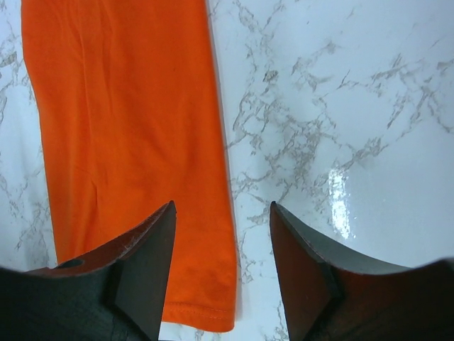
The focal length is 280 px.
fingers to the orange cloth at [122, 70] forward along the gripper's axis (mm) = 148
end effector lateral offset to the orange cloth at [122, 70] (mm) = 89 to the left
